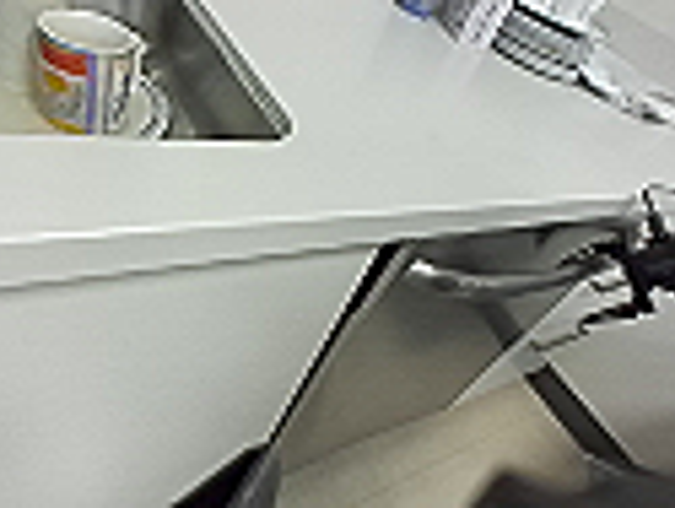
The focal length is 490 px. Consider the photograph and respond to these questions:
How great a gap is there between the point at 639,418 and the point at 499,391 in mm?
400

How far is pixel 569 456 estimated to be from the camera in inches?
60.18

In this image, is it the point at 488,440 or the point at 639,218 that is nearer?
the point at 639,218

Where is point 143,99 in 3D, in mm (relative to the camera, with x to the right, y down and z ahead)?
(-250, -199, 636)

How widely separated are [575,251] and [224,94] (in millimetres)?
569

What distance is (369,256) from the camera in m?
0.536

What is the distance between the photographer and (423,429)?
139.4cm

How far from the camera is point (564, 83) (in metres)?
1.094

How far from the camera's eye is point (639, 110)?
3.616 feet

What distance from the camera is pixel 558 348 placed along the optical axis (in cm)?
156.0

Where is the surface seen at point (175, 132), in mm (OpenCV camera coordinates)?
(-211, -159, 644)

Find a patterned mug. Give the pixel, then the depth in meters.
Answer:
(83, 72), 0.509 meters

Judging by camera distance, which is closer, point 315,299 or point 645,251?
point 315,299

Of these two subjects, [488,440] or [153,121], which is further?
[488,440]

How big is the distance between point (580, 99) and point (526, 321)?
19.26 inches

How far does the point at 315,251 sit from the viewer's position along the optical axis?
1.585 feet

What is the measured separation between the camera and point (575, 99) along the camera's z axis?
40.36 inches

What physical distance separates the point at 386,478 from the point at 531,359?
55.3 centimetres
